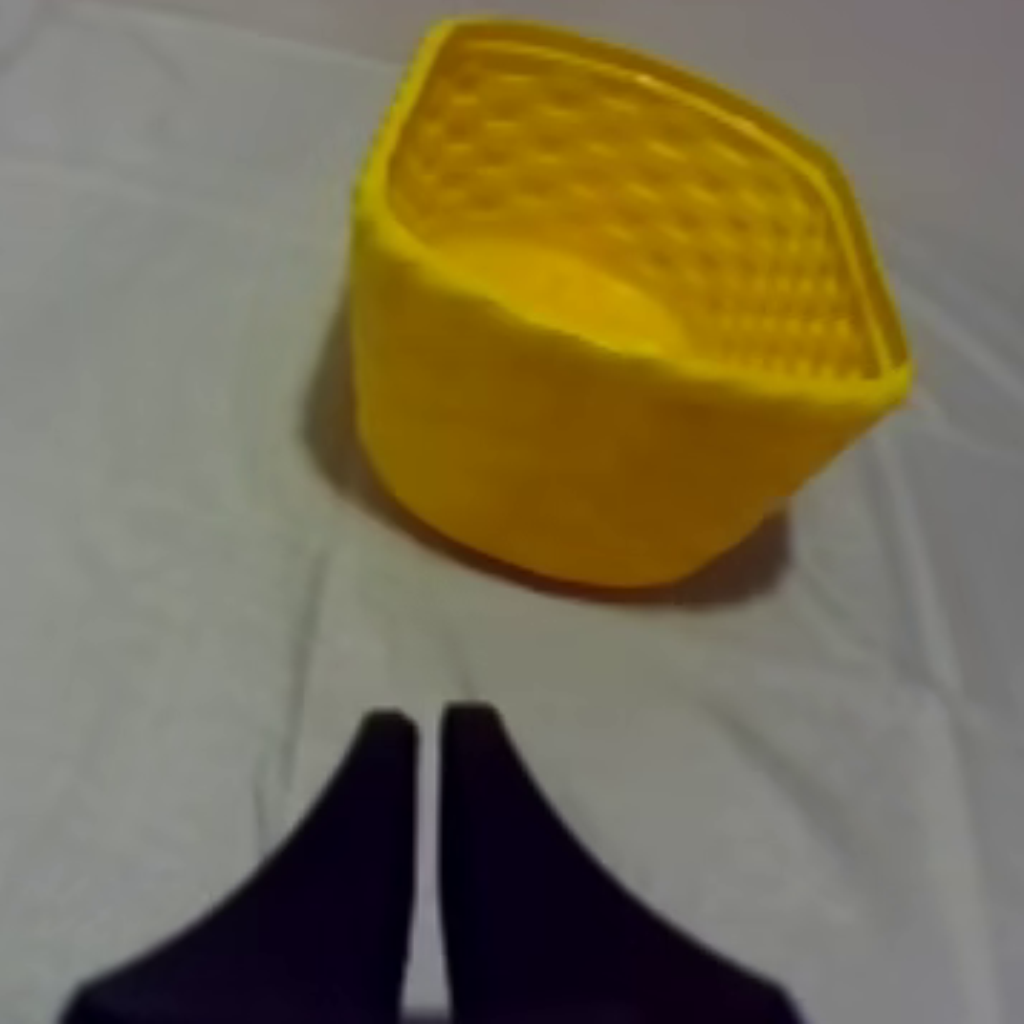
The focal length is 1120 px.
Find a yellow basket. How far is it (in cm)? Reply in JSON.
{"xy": [632, 351], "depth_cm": 27.9}
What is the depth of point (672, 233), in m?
0.47
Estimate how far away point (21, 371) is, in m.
0.36
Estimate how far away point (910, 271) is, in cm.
60.3
